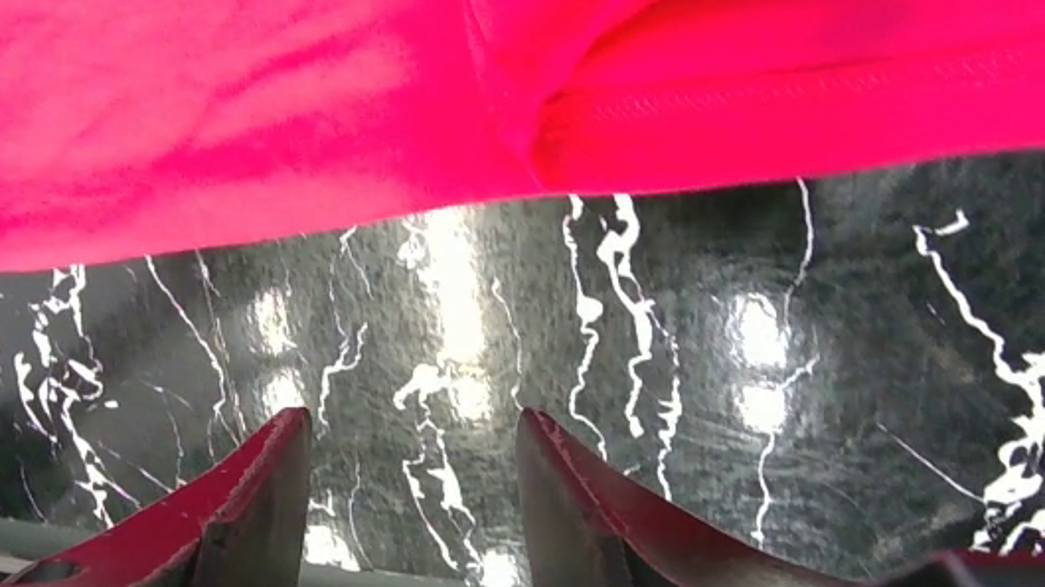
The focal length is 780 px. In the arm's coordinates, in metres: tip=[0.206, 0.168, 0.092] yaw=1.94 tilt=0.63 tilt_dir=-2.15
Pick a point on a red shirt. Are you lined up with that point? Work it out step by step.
Red shirt: pixel (176, 64)
Spot straight below the gripper: (527, 299)
Error right in the image ≈ -0.107 m
Error up in the image ≈ 0.063 m
Image right, in the arm's axes = (cos(yaw), sin(yaw)) = (cos(1.94), sin(1.94)) = (-0.361, 0.933)
Image up, in the arm's axes = (-sin(yaw), cos(yaw)) = (-0.933, -0.361)
Move = error right × image right + error up × image up = -0.107 × (-0.361, 0.933) + 0.063 × (-0.933, -0.361) = (-0.020, -0.123) m
Target = tip + move = (0.206, 0.168) + (-0.020, -0.123) = (0.186, 0.045) m
Length of the move = √((-0.020)² + (-0.123)²) = 0.125 m
Lined up (within 0.02 m)? 0.125 ≥ 0.02, so no
